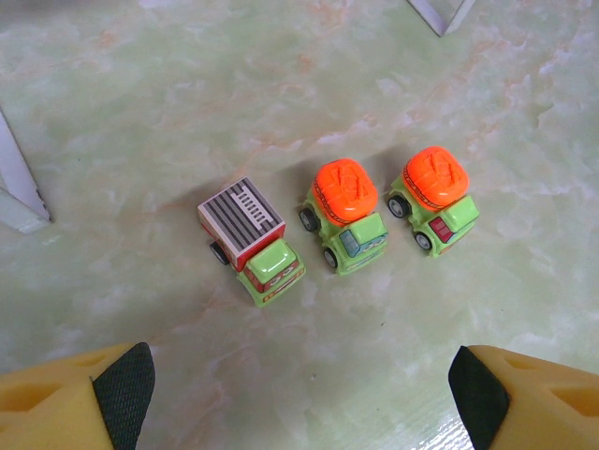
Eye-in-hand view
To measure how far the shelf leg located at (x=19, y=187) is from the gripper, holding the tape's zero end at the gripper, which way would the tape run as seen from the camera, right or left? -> Left.
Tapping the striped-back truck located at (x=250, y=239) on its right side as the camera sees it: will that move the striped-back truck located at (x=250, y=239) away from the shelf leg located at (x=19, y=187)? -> No.
